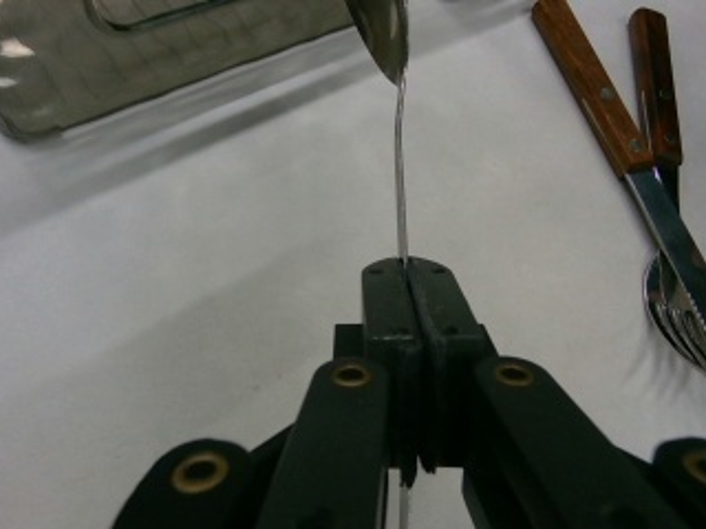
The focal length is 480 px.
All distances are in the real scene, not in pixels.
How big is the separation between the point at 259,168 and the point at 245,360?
0.065 m

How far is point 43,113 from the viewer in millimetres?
139

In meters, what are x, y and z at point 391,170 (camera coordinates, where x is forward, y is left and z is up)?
(0.174, -0.014, 0.034)

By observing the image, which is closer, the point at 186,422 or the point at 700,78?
the point at 186,422

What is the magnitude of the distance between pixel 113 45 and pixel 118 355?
0.087 meters

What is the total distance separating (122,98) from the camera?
15.2 cm

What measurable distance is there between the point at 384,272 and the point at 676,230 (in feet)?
0.464

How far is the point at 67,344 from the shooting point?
0.417 feet

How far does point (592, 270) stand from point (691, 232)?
57 mm

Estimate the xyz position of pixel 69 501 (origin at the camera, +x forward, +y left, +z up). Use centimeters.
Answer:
(11.3, 6.7, -5.6)

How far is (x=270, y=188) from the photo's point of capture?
0.160 m

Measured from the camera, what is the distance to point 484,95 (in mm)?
201

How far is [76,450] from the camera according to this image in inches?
4.62

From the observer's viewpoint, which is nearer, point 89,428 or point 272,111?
point 89,428

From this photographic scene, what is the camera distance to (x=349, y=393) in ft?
0.221

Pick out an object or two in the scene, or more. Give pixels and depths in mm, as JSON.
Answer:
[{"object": "thin spoon", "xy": [400, 166], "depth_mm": 174}]

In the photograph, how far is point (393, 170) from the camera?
0.571ft

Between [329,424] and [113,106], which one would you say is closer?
[329,424]
